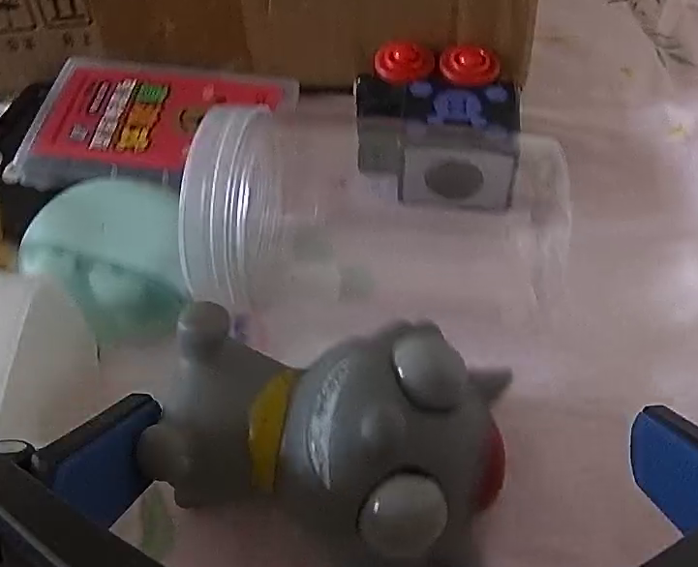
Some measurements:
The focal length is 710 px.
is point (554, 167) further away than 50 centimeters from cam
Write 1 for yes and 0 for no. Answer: 0
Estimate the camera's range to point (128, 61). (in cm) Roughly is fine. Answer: About 25 centimeters.
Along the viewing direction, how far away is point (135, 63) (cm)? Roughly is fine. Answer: About 24 centimeters.
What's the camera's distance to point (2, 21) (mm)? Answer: About 233 millimeters.
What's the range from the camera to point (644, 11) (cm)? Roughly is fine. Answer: About 28 centimeters.
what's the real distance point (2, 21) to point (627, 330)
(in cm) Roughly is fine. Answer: About 24 centimeters.
